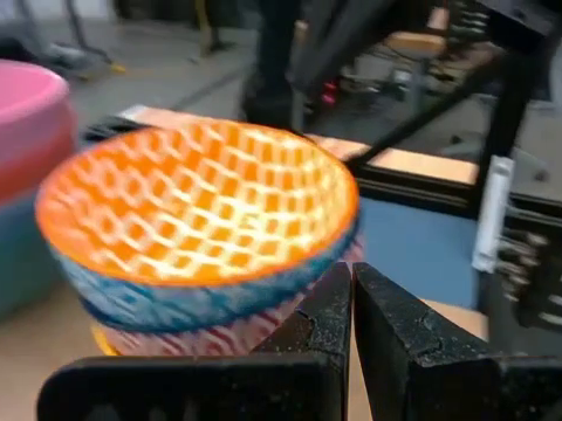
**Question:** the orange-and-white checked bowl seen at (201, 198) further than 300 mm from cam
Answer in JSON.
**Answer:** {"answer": false}

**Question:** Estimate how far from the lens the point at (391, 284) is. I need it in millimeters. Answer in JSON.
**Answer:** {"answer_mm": 86}

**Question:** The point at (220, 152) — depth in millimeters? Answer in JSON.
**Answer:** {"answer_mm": 217}

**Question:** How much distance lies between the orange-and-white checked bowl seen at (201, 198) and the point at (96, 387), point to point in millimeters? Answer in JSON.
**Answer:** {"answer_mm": 180}

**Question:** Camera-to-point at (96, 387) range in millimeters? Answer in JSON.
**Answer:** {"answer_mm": 37}

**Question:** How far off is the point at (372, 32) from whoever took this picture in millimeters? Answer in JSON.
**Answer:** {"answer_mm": 187}

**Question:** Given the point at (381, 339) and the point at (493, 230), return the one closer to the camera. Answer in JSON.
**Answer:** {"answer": "point at (381, 339)"}

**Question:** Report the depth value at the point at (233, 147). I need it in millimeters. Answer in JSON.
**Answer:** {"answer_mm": 216}

